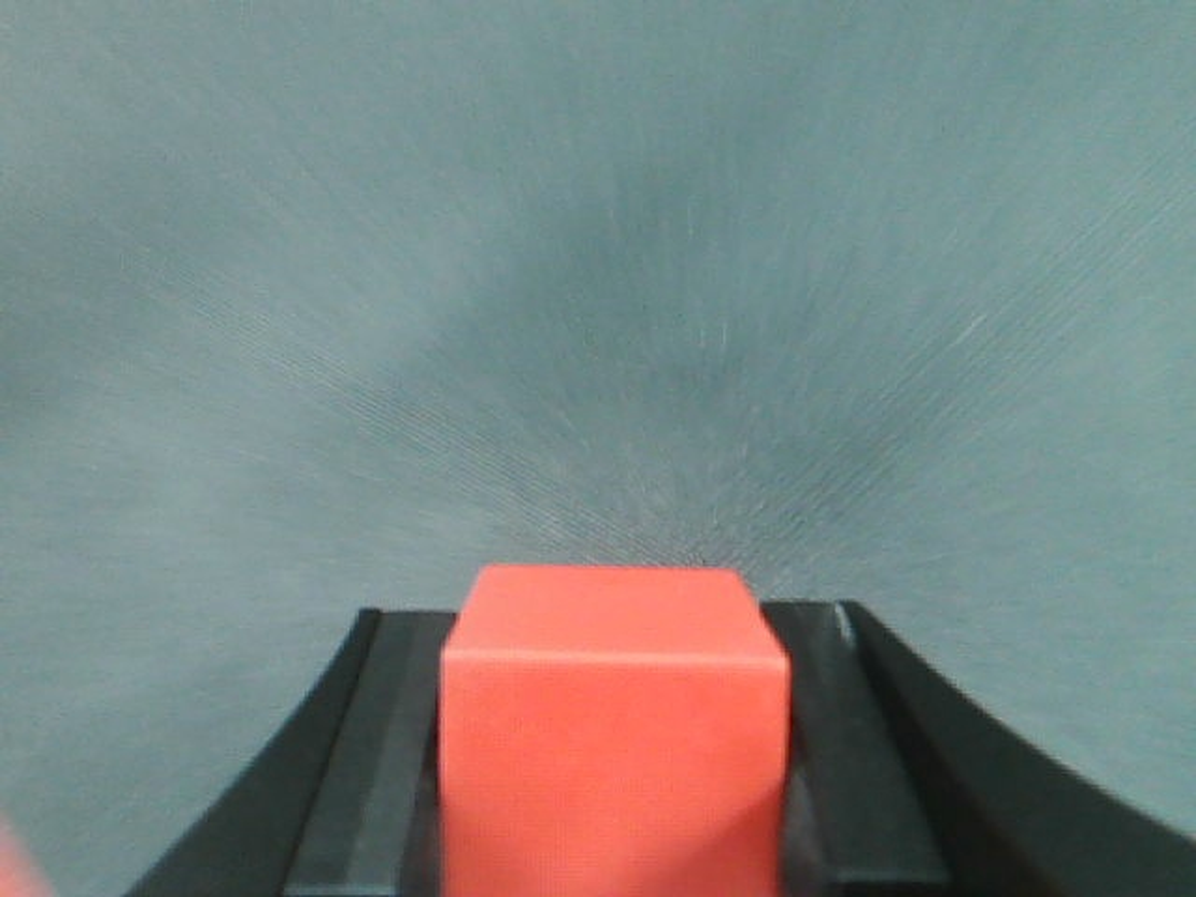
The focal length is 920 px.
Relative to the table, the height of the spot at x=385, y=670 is 141 millimeters.
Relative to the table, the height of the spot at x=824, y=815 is 158 millimeters.
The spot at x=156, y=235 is 0 millimeters above the table.
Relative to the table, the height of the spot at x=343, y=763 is 154 millimeters.
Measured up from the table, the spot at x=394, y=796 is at 157 millimeters.
